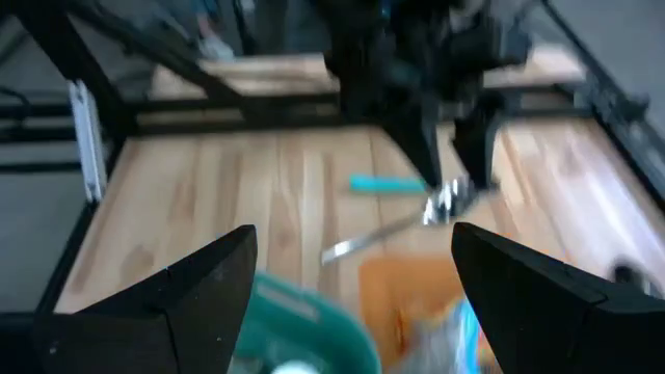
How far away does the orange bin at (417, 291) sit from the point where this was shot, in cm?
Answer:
37.8 centimeters
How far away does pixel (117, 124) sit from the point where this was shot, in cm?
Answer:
50.0 centimeters
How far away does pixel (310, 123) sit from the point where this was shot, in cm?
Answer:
51.9 centimeters
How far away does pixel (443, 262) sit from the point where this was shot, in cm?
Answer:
36.2 centimeters
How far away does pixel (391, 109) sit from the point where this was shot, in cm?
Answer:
29.1 centimeters
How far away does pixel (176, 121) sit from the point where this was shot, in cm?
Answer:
53.8 centimeters
